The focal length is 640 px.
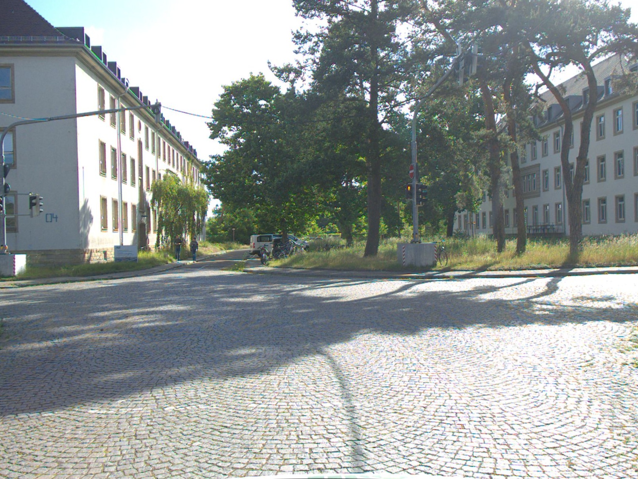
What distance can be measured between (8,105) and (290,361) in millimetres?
34580

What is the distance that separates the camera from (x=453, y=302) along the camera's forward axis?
1441 cm

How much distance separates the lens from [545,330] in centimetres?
1014

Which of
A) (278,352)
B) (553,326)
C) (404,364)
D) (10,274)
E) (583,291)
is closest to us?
(404,364)

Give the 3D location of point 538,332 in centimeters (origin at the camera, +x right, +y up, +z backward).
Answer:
(337, -136, -988)

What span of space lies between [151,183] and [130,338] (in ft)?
165

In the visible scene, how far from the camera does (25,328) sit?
1207cm

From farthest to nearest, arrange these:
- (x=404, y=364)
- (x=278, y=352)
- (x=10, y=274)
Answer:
(x=10, y=274) > (x=278, y=352) > (x=404, y=364)

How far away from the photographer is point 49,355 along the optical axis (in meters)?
9.14

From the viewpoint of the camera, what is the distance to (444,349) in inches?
343

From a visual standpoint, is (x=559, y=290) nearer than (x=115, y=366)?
No

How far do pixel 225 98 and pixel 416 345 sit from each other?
40.8 metres

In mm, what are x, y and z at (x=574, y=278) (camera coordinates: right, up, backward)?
(8297, -1198, -20831)

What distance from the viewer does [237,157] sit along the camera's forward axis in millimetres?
44395

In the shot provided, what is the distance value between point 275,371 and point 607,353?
14.0 ft

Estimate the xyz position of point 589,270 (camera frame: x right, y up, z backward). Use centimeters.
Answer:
(997, -107, -2362)

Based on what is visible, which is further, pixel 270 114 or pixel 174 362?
pixel 270 114

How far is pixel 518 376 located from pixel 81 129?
1401 inches

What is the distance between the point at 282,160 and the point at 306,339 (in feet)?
116

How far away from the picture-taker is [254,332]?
10328 mm

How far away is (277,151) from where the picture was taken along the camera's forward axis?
4419 centimetres

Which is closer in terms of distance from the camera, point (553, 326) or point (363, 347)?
point (363, 347)

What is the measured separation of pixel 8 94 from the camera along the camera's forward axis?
140 feet
